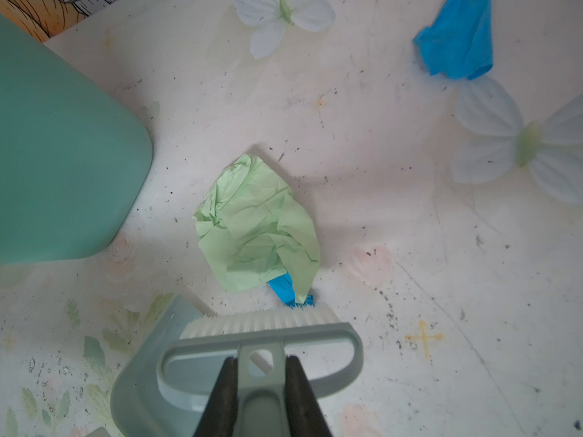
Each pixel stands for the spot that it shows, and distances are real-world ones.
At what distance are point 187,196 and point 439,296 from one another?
251mm

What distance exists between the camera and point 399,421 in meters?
0.199

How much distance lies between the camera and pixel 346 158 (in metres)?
0.232

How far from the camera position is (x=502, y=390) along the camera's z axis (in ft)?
0.622

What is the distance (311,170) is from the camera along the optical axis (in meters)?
0.238

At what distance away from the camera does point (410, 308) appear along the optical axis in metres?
0.207

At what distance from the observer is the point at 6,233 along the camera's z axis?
17.0cm

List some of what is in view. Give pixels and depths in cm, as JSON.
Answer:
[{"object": "crumpled pale green scrap", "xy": [256, 230], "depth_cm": 22.9}, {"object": "brush", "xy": [261, 341], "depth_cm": 9.1}, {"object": "blue strip", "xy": [281, 290], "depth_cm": 22.1}, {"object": "blue scrap", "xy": [456, 41], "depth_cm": 21.8}]

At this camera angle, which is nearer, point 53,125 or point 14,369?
point 53,125

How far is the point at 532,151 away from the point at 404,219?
9.4 cm

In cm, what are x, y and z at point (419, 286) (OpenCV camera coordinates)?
(10.1, 5.1, 20.8)

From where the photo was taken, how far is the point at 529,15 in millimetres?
217

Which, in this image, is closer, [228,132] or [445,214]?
[445,214]

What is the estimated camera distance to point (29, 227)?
18.3 centimetres

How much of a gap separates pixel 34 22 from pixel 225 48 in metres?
0.337

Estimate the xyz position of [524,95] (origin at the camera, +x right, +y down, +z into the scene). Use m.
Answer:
(0.171, -0.085, 0.211)

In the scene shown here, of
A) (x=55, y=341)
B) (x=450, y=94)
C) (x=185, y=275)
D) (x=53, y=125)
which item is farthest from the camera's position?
(x=55, y=341)

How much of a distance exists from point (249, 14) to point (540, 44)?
252 millimetres
